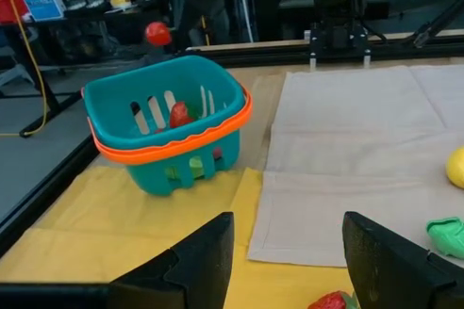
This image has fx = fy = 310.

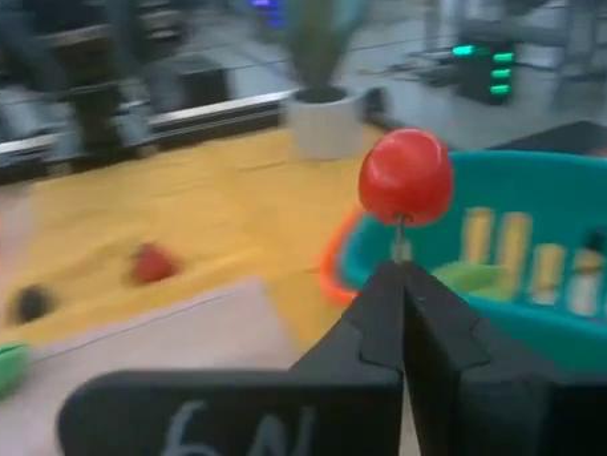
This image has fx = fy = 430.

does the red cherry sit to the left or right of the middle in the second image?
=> right
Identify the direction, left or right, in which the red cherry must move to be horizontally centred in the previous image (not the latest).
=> right
